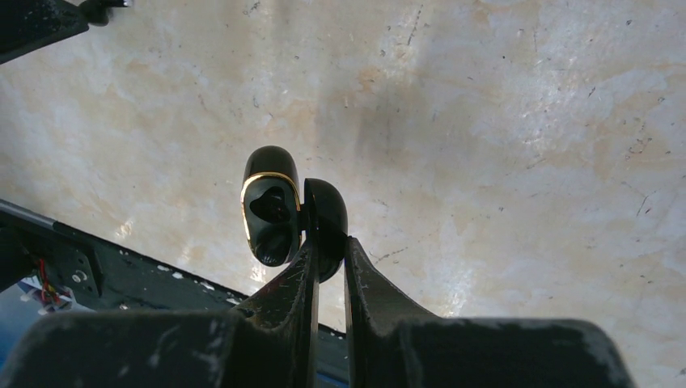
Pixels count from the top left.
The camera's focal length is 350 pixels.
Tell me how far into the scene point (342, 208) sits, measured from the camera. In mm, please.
Looks like 132 mm.

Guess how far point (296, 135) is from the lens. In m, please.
0.216 m, roughly.

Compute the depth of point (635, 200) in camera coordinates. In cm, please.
About 17.6 cm from the camera.

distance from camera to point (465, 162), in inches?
Around 7.6 in.

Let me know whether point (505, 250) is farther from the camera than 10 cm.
Yes.

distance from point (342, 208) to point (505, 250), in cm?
Just about 13.0 cm.

